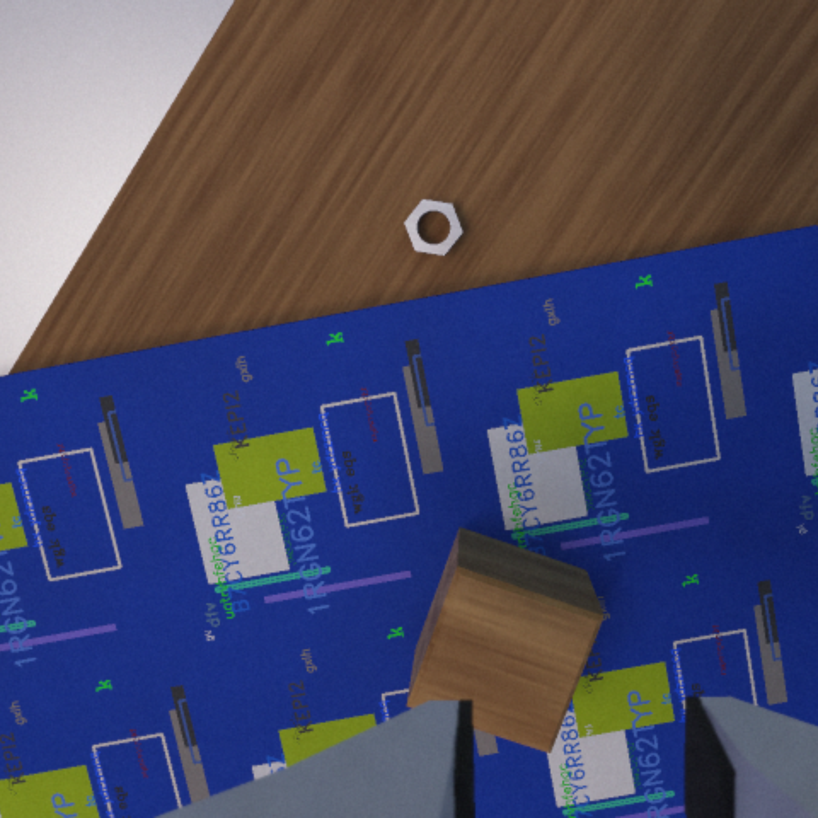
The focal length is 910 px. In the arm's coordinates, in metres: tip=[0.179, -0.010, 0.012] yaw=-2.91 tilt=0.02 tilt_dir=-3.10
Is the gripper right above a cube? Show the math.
Cube: pixel (506, 638)
Spot straight below the gripper: (529, 531)
Error right in the picture ≈ -0.006 m
Error up in the picture ≈ -0.014 m
Picture right, in the arm's axes = (cos(yaw), sin(yaw)) = (cos(-2.91), sin(-2.91)) = (-0.973, -0.230)
Picture up, in the arm's axes = (-sin(yaw), cos(yaw)) = (0.230, -0.973)
Move = error right * picture right + error up * picture up = -0.006 * (-0.973, -0.230) + (-0.014) * (0.230, -0.973) = (0.003, 0.015) m
Goal = tip + move = (0.179, -0.010) + (0.003, 0.015) = (0.182, 0.005) m
Length of the move = sqrt(0.003^2 + 0.015^2) = 0.015 m
Lined up (within 0.02 m)? 0.015 < 0.02, so yes
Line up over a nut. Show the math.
Nut: pixel (433, 208)
Spot straight below the gripper: (529, 531)
Error right in the picture ≈ -0.022 m
Error up in the picture ≈ 0.078 m
Picture right, in the arm's axes = (cos(yaw), sin(yaw)) = (cos(-2.91), sin(-2.91)) = (-0.973, -0.230)
Picture up, in the arm's axes = (-sin(yaw), cos(yaw)) = (0.230, -0.973)
Move = error right * picture right + error up * picture up = -0.022 * (-0.973, -0.230) + 0.078 * (0.230, -0.973) = (0.039, -0.071) m
Goal = tip + move = (0.179, -0.010) + (0.039, -0.071) = (0.218, -0.081) m
Length of the move = sqrt(0.039^2 + (-0.071)^2) = 0.081 m
Already lined up (within 0.02 m)? 0.081 >= 0.02, so no
